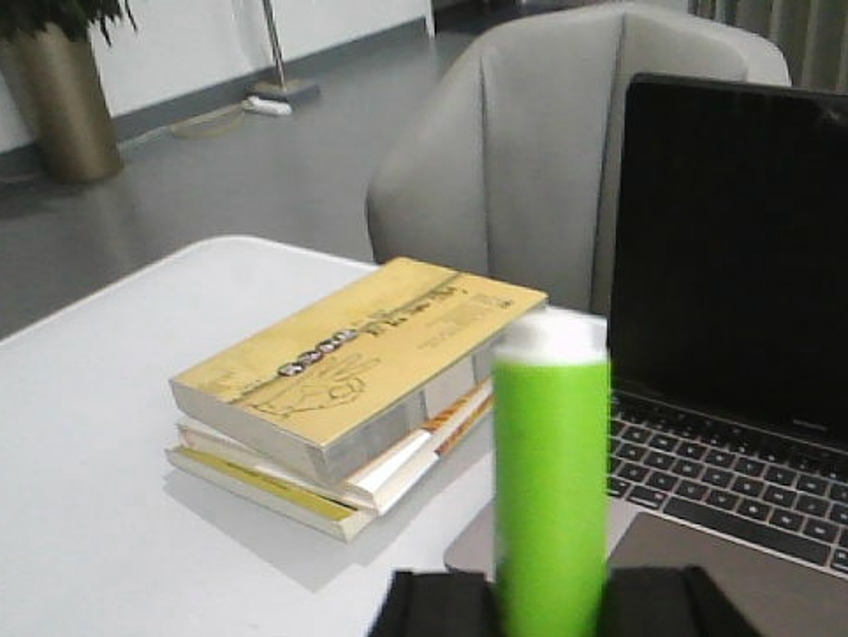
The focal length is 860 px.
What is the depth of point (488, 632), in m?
0.101
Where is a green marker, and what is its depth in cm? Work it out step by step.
Position in the image: (549, 365)
Edge pixels: (497, 577), (604, 577)
Size in the image = 604 - 497 = 107 px
Physical size ≈ 1.3 cm
Distance = focal length × physical size / size in the image = 860 × 1.3 / 107 = 10.4 cm
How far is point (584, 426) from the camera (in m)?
0.100
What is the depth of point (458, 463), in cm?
57.0
